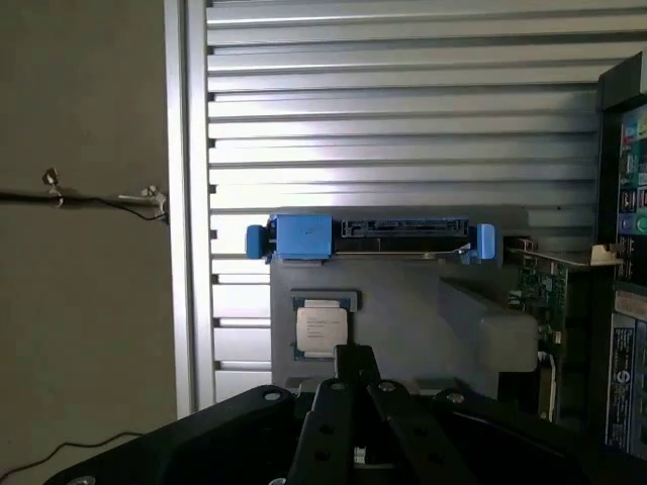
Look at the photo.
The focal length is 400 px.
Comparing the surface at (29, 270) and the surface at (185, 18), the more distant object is the surface at (29, 270).
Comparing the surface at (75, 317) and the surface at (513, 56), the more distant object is the surface at (75, 317).
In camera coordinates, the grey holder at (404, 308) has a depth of 33.2 centimeters.
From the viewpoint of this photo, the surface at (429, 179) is 33.1 centimeters away.
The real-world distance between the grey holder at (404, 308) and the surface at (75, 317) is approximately 122.0 centimeters.
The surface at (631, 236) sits 29.0 centimeters from the camera.
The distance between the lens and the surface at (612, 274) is 30.8 centimeters.
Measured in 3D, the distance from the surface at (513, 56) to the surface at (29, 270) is 140.9 centimeters.
